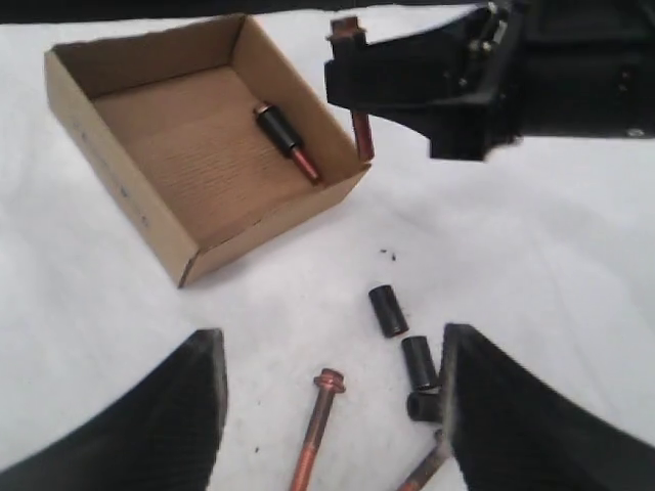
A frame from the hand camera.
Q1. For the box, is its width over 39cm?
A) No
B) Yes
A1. A

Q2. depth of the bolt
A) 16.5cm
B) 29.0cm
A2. B

